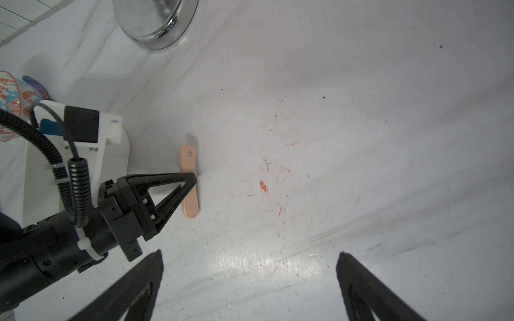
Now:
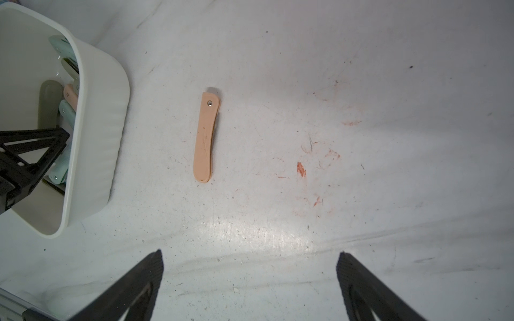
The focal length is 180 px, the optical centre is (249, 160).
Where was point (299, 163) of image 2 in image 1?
[261, 181]
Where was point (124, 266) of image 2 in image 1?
hidden
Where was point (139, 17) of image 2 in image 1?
[133, 93]
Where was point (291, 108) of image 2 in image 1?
[248, 140]
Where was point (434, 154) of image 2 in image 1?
[357, 156]
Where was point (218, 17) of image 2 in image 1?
[188, 84]
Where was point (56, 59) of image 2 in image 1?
hidden
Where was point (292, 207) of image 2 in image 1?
[262, 219]
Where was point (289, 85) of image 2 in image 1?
[243, 123]
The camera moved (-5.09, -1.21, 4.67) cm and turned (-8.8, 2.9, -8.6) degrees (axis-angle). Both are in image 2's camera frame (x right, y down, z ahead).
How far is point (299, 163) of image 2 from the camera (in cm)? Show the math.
In image 1: (261, 181)
Lens distortion: small
Without the rotation = (261, 181) rotated by (8.8, -2.9, 8.6) degrees = (251, 154)
Shift in x = 251 - 299 = -48 px
Pixels from centre = 251 - 249 = 2 px
Depth = (focal length · move right - pixels from centre · move ahead) / shift = (180 · (-5.09) - 2 · 4.67) / (-48) = (-916.2 - 9.34) / (-48) = -925.54 / (-48) = 19.3 cm
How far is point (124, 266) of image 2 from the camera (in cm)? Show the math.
In image 1: hidden, so can't triangulate
Estimated depth ≈ 29.5 cm
